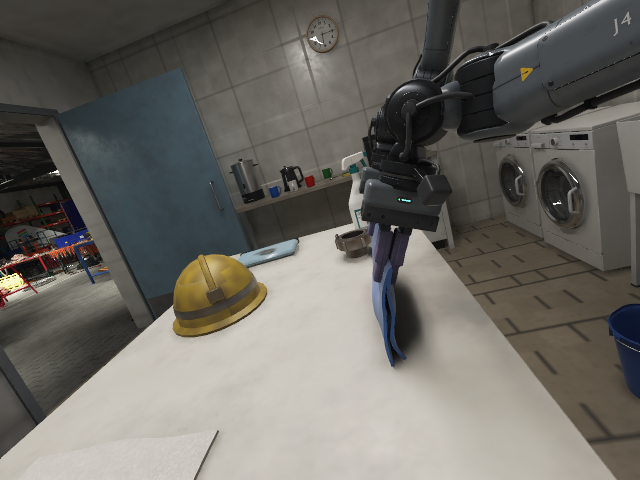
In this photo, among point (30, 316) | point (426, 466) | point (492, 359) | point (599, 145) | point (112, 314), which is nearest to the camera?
point (426, 466)

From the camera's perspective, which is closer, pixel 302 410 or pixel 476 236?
pixel 302 410

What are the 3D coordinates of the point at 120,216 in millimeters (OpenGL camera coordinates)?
(-1833, 216, -2914)

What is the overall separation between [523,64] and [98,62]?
419.2cm

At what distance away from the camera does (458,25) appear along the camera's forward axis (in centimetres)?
284.3

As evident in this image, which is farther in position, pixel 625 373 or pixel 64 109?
pixel 64 109

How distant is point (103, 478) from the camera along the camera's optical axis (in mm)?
399

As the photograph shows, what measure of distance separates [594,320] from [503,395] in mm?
1642

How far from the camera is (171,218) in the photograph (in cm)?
288.6

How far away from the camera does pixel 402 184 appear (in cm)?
37.9

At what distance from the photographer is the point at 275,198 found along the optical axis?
283.6 centimetres

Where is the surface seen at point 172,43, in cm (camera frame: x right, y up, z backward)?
(-145.4, 193.7, -312.6)

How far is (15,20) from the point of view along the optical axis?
2353 mm

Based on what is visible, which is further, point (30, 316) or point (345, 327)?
point (30, 316)

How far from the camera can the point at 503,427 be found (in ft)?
1.03

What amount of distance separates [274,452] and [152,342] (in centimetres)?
53.5

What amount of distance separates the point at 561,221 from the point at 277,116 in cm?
257.6

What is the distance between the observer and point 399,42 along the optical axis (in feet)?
9.61

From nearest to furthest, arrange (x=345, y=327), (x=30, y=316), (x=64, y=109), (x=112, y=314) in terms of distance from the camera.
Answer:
1. (x=345, y=327)
2. (x=64, y=109)
3. (x=112, y=314)
4. (x=30, y=316)

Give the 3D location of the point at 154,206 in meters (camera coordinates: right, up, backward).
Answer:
(-1.495, 0.303, -2.865)

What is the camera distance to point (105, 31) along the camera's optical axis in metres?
2.84

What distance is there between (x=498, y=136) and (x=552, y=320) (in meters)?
1.70

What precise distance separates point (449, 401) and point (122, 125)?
10.393 feet
